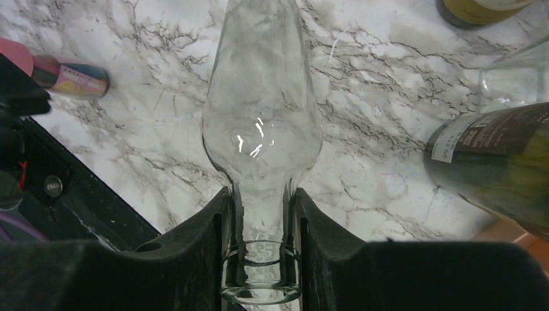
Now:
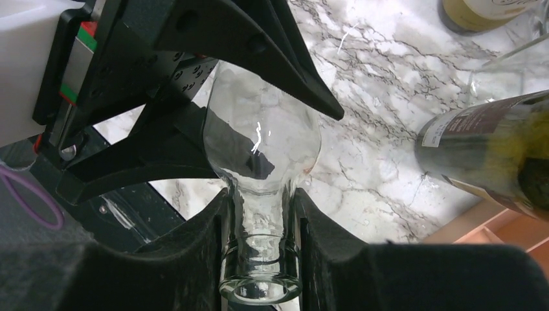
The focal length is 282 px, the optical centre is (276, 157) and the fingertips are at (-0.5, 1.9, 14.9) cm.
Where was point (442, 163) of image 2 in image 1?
[456, 178]
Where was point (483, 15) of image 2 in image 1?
[489, 7]
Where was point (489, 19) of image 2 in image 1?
[496, 10]
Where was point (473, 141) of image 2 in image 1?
[489, 156]
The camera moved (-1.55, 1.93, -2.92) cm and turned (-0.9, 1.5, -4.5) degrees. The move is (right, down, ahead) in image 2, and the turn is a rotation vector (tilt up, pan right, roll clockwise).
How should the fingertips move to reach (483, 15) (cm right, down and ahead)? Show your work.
In image 1: (489, 7)
Lens distortion: small
Corrected for the turn = (489, 7) rotated by (0.9, -1.5, 4.5) degrees = (490, 21)
Disparity in x = 490 - 483 = 7 px, too small to triangulate
Estimated depth ≈ 24.7 cm
Right of the camera ≈ 18.4 cm
Down from the camera ≈ -12.6 cm
Offset = (right, down, depth) - fingertips = (18.4, -12.6, 24.7) - (-0.5, 1.9, 14.9) = (18.9, -14.5, 9.8) cm
Between the fingers? no
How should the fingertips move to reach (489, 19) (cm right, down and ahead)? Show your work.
In image 1: (496, 10)
Lens distortion: small
Corrected for the turn = (496, 10) rotated by (0.9, -1.5, 4.5) degrees = (497, 25)
Disparity in x = 497 - 489 = 8 px, too small to triangulate
Estimated depth ≈ 25.1 cm
Right of the camera ≈ 19.3 cm
Down from the camera ≈ -12.4 cm
Offset = (right, down, depth) - fingertips = (19.3, -12.4, 25.1) - (-0.5, 1.9, 14.9) = (19.8, -14.3, 10.2) cm
Between the fingers? no
